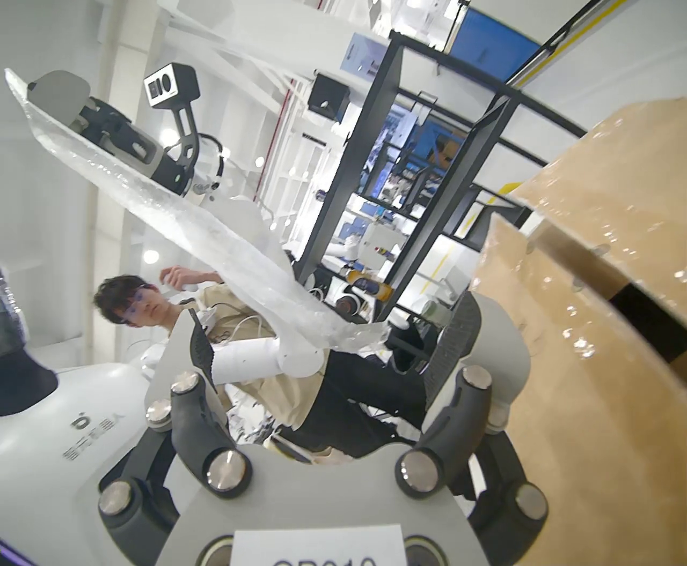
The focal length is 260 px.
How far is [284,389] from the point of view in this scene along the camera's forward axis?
2.553ft

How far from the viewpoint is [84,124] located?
243mm

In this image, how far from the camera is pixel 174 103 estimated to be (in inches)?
11.47

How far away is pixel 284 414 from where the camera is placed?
0.789 metres

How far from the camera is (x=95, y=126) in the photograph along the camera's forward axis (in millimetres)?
249

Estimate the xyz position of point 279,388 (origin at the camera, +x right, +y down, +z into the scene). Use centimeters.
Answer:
(-15.7, 30.7, 77.6)

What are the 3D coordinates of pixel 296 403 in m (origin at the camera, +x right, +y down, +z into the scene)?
(-0.107, 0.350, 0.775)

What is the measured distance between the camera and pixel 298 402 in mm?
776

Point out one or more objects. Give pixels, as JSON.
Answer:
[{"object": "box", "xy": [590, 332]}]

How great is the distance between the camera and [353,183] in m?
1.015

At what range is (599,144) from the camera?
19.6cm
